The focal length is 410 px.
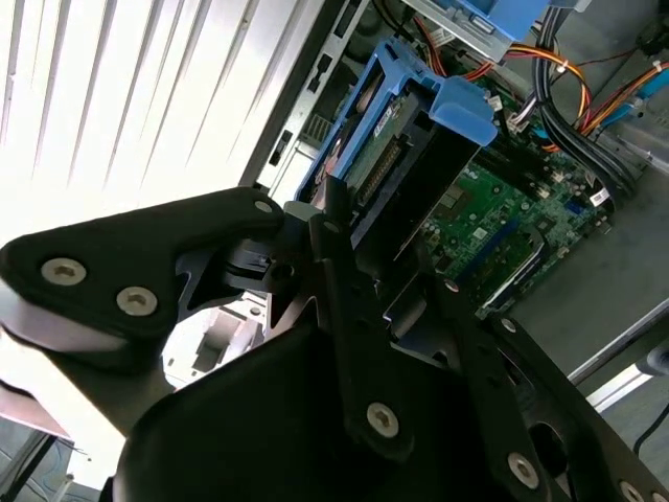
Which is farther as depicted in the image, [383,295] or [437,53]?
[437,53]

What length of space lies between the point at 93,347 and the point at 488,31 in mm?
259

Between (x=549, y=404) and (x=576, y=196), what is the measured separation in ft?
1.34

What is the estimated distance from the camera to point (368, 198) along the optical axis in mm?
134

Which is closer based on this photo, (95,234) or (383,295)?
(95,234)

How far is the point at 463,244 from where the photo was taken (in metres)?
0.48

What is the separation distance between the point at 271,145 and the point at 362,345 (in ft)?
0.74

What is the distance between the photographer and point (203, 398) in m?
0.06

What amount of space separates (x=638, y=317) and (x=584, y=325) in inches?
2.36

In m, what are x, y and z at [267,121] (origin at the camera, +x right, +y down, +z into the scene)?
(-0.043, -0.082, 0.267)

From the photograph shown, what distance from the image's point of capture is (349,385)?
67mm

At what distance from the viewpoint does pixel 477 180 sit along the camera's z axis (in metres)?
0.44

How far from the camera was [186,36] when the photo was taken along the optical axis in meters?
0.40

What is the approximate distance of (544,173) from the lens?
42.4cm

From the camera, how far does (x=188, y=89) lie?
1.385 feet

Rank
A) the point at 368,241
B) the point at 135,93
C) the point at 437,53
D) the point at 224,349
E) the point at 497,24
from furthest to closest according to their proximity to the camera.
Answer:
the point at 224,349 → the point at 135,93 → the point at 437,53 → the point at 497,24 → the point at 368,241

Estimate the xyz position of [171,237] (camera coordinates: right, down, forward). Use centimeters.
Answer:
(-3.3, -0.2, 8.5)

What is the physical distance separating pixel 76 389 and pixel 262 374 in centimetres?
2.9

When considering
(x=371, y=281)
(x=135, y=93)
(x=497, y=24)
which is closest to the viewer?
(x=371, y=281)

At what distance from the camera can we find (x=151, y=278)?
7.5 centimetres

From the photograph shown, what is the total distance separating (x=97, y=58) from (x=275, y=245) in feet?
1.39

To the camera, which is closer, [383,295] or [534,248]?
[383,295]

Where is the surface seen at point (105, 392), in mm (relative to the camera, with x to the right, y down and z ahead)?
(-36, 23, 65)
